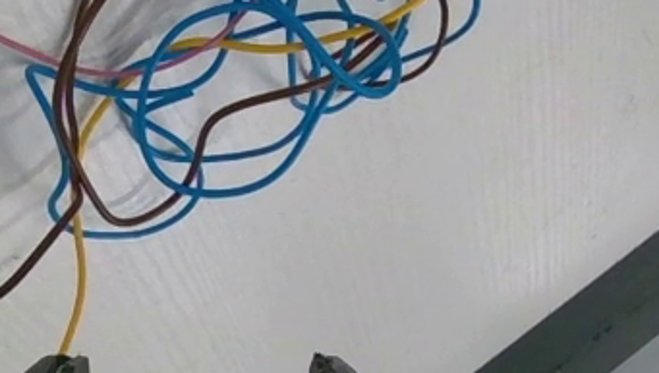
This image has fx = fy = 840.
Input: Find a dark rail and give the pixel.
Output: (613, 302)
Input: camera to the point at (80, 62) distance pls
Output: 186 mm.
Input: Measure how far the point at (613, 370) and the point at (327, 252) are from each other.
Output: 339 mm.
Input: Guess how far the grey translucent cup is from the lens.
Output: No grey translucent cup in this image.
